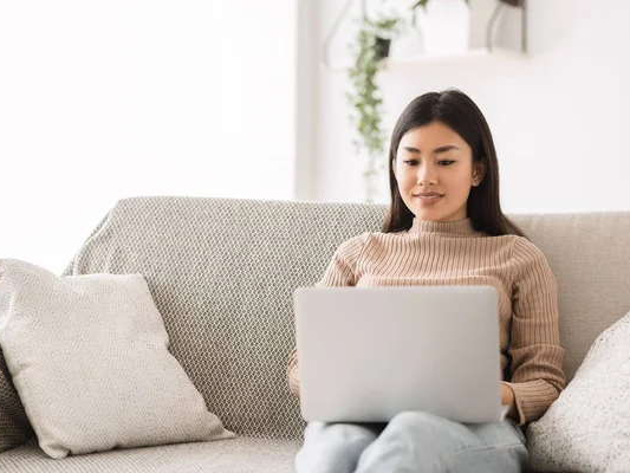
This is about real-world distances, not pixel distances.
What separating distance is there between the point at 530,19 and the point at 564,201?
23.3 inches

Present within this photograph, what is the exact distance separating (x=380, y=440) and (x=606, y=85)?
2.01 meters

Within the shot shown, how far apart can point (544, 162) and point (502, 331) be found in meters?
1.48

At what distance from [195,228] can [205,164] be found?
155 centimetres

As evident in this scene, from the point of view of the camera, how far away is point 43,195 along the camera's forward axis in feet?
9.93

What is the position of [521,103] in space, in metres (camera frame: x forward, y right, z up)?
(3.16, 0.67, 0.43)

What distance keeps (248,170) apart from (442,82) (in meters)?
0.79

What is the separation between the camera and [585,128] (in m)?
3.05

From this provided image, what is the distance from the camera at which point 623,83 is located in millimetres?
2976

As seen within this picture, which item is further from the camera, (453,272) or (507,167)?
(507,167)

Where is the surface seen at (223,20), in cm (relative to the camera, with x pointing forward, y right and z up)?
(362, -34, 80)

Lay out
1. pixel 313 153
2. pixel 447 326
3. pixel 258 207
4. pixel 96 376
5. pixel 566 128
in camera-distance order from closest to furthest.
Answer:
pixel 447 326
pixel 96 376
pixel 258 207
pixel 566 128
pixel 313 153

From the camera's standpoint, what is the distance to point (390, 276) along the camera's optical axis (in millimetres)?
1826

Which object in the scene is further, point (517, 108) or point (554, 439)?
point (517, 108)

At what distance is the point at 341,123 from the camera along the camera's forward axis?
3615 mm

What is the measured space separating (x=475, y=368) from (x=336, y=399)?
204mm

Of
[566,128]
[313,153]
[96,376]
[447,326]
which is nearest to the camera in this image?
[447,326]

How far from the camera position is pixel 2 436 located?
1.70m

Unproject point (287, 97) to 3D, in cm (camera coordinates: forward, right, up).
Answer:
(361, -10, 51)

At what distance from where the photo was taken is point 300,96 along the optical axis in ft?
11.9

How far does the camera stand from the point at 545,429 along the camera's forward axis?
152 centimetres

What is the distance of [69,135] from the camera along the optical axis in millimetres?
3126

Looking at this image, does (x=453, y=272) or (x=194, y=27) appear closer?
(x=453, y=272)
